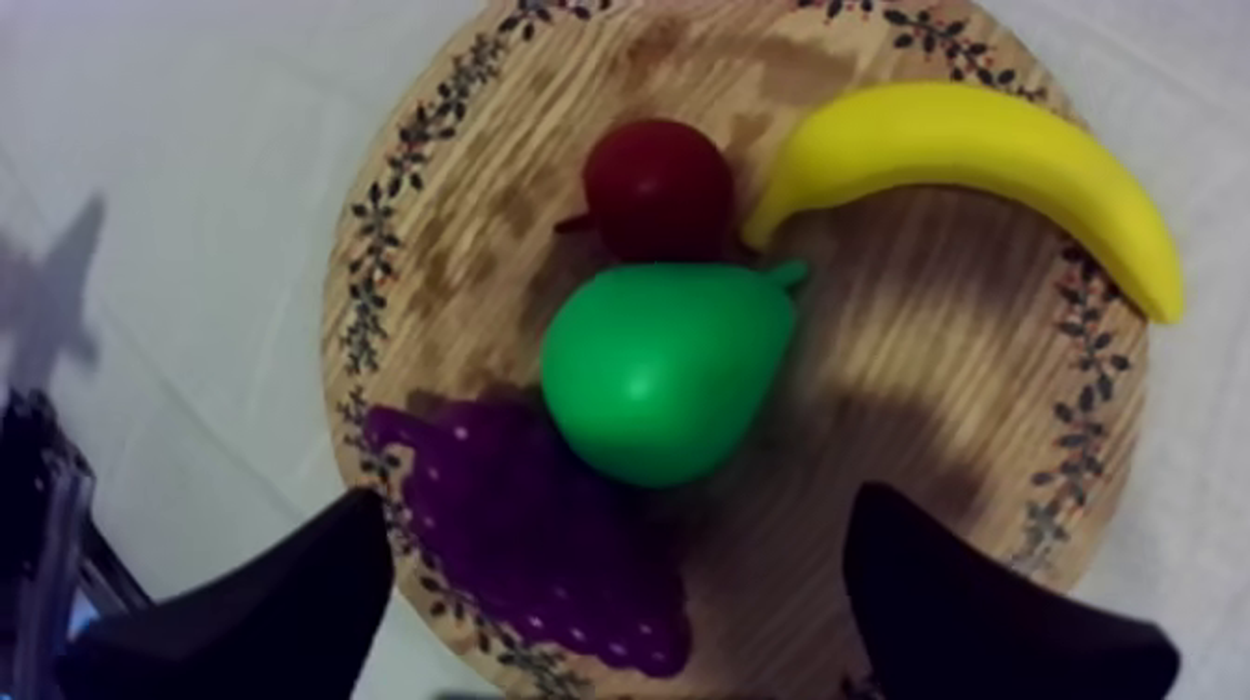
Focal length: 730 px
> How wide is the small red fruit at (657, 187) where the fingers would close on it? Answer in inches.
Maybe 1.9 in.
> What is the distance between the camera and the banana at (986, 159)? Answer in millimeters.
The camera is 198 mm from the banana at (986, 159).
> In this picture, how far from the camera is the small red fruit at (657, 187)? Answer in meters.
I'd estimate 0.213 m.
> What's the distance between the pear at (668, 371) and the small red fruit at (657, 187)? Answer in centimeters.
About 5.7 cm.
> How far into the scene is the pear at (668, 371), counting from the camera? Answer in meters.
About 0.200 m from the camera.
